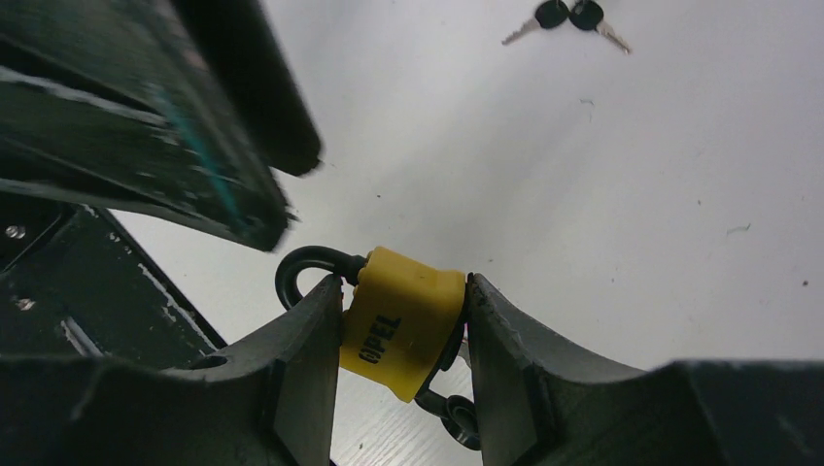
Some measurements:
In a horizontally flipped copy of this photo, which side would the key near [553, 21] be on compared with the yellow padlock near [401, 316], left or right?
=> left
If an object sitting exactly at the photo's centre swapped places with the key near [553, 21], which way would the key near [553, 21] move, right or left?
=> left
